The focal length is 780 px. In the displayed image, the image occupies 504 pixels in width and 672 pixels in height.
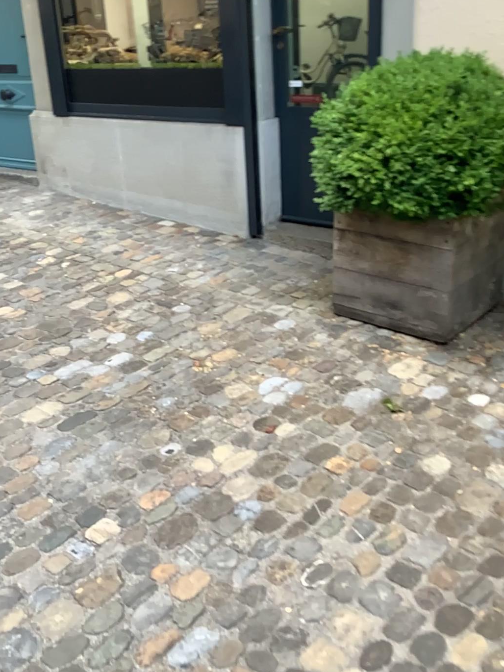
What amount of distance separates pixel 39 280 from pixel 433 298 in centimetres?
206

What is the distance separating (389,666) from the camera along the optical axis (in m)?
1.82

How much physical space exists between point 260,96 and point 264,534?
291 centimetres

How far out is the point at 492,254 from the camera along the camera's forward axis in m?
3.51

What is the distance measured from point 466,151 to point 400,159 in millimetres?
248

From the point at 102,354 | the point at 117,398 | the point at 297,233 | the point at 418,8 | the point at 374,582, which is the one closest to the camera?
the point at 374,582

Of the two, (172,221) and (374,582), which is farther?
(172,221)

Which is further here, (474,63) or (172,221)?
(172,221)

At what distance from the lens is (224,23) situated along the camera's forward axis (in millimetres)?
4335

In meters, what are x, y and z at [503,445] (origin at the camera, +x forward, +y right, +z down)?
(2.63, 0.85, 0.37)

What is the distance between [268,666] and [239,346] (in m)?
1.67

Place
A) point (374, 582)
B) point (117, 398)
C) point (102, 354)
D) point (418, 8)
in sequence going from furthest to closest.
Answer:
point (418, 8) > point (102, 354) > point (117, 398) > point (374, 582)

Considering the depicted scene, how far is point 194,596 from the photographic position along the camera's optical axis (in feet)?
6.65

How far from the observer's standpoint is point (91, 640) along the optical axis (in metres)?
1.91

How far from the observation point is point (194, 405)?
2897mm

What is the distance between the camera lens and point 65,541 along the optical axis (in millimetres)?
2224

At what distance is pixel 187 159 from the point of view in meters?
4.78

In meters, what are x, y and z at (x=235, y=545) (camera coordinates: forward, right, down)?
(2.20, -0.05, 0.59)

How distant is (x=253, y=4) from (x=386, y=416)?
2.61m

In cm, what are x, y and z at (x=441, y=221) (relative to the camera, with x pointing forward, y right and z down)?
(311, 76, -46)

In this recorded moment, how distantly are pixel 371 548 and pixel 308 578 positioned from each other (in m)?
0.21

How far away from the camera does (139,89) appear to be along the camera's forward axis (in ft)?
16.2

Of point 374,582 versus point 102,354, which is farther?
point 102,354
